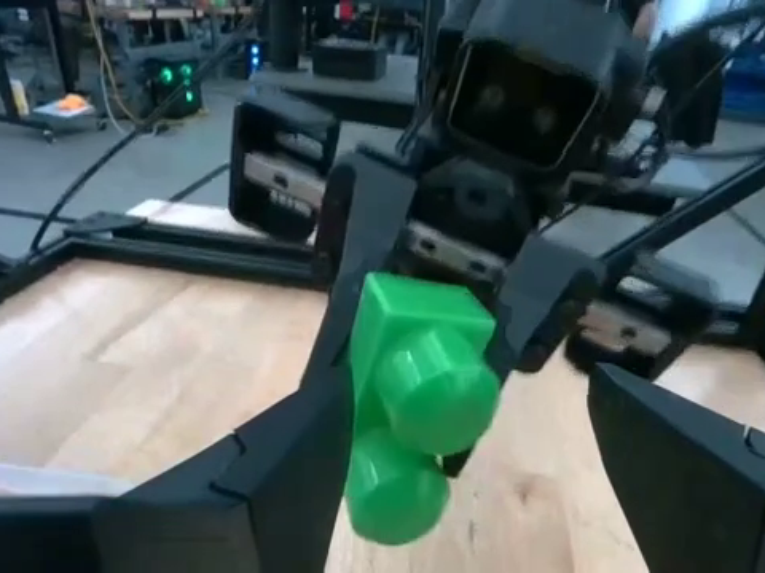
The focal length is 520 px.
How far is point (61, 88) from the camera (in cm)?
381.8
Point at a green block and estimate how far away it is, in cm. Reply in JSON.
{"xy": [424, 381], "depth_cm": 10.9}
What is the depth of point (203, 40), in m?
4.478
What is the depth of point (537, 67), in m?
0.162
